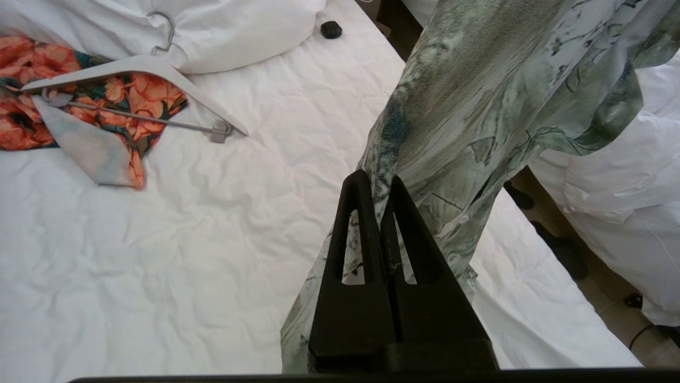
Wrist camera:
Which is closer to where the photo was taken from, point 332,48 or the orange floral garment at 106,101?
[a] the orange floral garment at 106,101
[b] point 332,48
[a]
